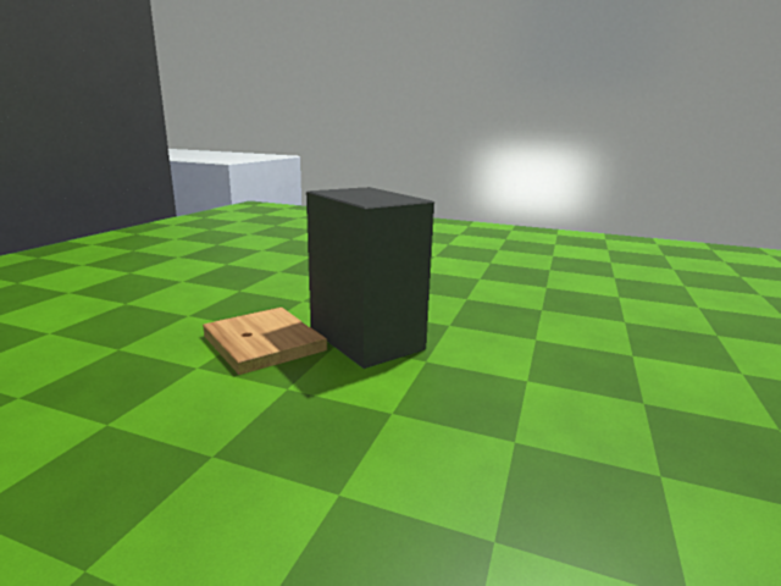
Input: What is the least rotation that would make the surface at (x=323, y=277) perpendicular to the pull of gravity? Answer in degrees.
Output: 90 deg
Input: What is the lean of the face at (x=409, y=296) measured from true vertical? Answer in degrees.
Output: 0 deg
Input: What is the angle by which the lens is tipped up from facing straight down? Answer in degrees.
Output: 70 deg
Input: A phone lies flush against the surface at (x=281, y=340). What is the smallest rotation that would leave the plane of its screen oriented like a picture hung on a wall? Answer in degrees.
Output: 90 deg
